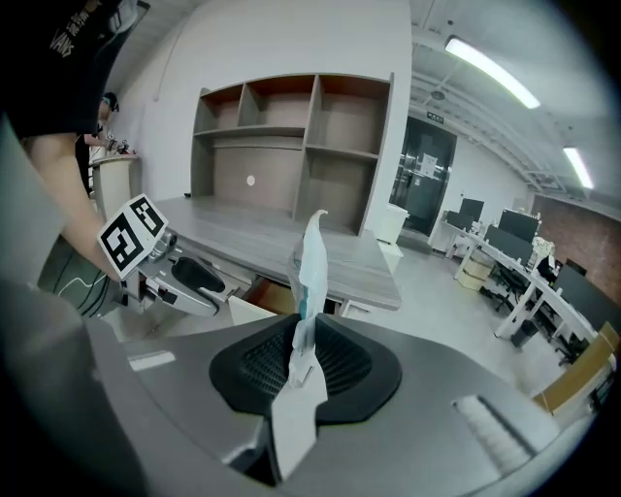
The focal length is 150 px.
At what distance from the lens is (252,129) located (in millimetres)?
482

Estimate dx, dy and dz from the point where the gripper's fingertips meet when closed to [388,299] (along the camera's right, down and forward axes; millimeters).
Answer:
(140, 44, 120)

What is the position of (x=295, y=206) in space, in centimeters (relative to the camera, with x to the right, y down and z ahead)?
(-5.8, -13.7, 53.1)

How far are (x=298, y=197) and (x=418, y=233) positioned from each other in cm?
353.9

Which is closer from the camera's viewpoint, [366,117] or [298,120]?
[366,117]

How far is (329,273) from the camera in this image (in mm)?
271

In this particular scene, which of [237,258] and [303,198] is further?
[303,198]

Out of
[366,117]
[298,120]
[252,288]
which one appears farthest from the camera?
[298,120]

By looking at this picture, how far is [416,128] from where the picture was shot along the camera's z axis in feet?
7.297

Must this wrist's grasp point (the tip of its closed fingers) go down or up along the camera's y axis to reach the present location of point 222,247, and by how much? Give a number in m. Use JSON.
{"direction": "up", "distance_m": 0.045}

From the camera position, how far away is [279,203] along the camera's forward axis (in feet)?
2.255

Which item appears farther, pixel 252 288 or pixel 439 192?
pixel 439 192

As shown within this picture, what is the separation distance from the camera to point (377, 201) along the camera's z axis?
57.3cm

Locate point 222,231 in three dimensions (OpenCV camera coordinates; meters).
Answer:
(-0.236, -0.031, 0.355)

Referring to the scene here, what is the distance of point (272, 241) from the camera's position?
357mm

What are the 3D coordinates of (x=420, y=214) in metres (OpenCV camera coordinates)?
(2.502, -0.667, 2.863)

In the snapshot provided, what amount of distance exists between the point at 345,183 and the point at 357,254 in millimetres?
350

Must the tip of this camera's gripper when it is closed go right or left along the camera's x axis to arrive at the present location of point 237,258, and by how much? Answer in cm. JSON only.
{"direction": "left", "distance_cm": 13.6}

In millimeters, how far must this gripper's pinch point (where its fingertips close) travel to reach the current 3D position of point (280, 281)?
205

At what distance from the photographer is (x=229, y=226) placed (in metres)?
0.391

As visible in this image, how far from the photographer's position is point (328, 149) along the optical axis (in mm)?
445

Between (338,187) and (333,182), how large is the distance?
29mm

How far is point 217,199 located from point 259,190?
0.798ft

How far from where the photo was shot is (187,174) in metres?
0.646

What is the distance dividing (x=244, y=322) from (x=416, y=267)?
2608 millimetres

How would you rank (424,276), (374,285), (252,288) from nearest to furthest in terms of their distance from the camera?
(374,285)
(252,288)
(424,276)

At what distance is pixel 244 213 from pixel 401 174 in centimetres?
340.5
